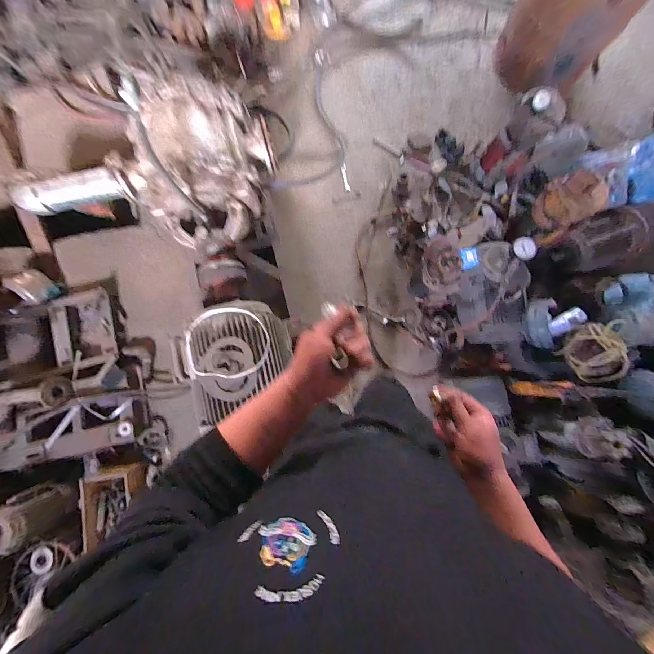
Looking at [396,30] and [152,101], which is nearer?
[152,101]

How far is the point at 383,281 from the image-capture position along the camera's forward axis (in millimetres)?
1585

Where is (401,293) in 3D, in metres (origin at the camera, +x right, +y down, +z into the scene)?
(0.421, -0.188, 1.563)

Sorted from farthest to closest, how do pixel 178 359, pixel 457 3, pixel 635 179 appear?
pixel 457 3, pixel 635 179, pixel 178 359

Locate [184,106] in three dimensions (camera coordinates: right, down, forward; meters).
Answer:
(-0.552, -0.849, 1.072)

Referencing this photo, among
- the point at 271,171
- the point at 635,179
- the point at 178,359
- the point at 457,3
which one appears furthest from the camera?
the point at 457,3

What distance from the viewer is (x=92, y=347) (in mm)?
1466

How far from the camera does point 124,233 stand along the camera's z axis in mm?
1633

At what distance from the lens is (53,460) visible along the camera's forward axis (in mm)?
1321

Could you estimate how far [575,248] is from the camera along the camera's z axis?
139.8cm

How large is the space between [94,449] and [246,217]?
53.22 inches

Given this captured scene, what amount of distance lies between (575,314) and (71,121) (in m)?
2.812

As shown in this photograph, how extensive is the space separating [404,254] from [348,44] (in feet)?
4.458

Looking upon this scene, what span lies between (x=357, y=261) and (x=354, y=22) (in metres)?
1.590

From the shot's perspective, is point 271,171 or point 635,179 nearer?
point 271,171

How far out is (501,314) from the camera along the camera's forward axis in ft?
4.213

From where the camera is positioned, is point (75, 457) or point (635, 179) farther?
point (635, 179)

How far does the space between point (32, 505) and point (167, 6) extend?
2.687 metres

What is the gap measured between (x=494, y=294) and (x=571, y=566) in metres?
1.231

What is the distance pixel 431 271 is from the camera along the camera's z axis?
49.53 inches

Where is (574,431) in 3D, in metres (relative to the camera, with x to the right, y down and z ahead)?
(1.013, 0.426, 1.139)

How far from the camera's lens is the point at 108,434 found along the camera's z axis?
4.471 feet

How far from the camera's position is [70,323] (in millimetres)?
1469
